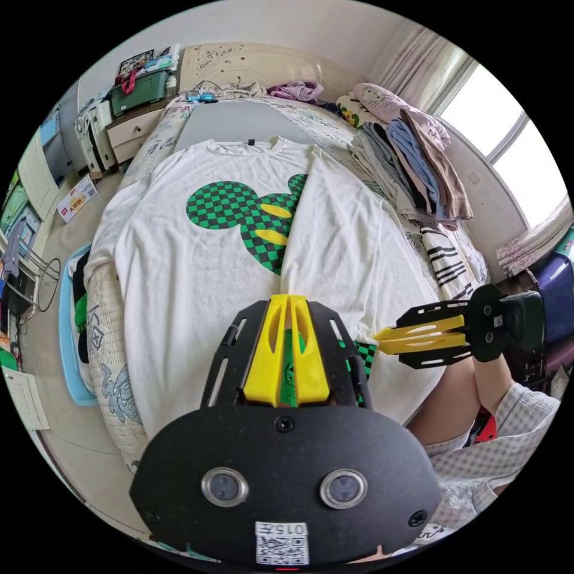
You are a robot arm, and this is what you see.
<question>Report the point-to-point distance between point [304, 180] and point [212, 310]. Give it in cm.</question>
<answer>37.1 cm.</answer>
<question>the camera and point [214, 317] less than 30 cm apart? (yes/no)</question>
<answer>Yes.</answer>
<question>I want the one farther from the camera, point [212, 310] or point [357, 212].</question>
<answer>Point [357, 212].</answer>
<question>Depth to point [283, 420], please. Give it in cm.</question>
<answer>4.8 cm.</answer>
